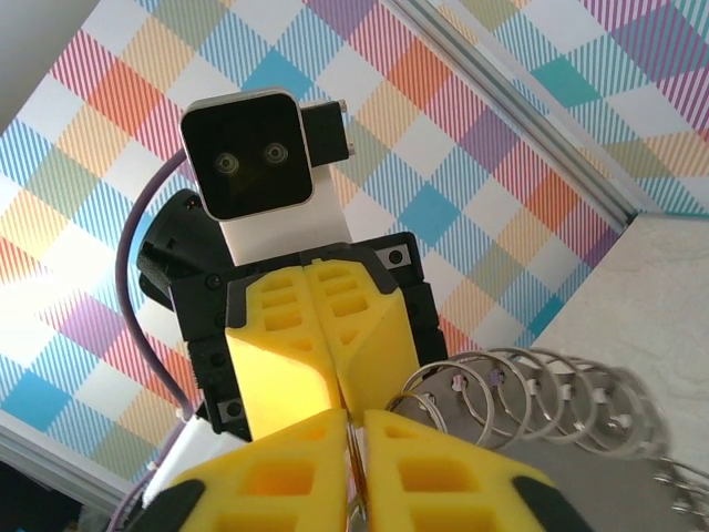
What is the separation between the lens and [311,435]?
7.9 cm

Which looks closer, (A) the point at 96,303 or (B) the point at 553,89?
(B) the point at 553,89

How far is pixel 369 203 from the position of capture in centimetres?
78.3

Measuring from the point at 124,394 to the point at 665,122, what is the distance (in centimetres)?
95.2

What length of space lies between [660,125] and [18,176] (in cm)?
96.9

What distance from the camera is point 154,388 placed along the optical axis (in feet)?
2.573

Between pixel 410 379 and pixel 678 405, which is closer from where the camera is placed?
pixel 410 379

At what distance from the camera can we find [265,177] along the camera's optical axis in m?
0.161

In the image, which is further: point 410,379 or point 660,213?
point 660,213

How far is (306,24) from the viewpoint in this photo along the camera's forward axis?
718mm

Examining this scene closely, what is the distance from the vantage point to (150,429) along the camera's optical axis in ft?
2.611

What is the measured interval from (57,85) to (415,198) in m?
0.617

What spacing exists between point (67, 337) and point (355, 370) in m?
0.821

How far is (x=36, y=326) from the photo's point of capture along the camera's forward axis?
73.9 cm

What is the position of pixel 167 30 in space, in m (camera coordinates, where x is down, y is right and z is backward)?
(-0.380, -0.291, -0.691)

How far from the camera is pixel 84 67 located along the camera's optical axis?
683mm

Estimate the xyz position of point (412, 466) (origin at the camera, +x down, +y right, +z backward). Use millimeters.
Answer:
(32, 10, -70)

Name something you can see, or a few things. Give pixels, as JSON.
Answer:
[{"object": "key", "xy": [353, 457]}]
